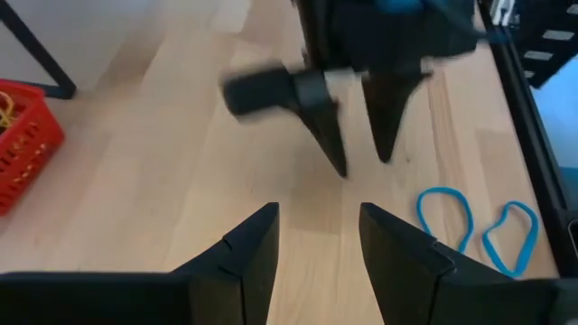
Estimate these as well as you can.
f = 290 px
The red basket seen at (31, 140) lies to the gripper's left.
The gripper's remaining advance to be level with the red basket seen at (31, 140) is 14 centimetres.
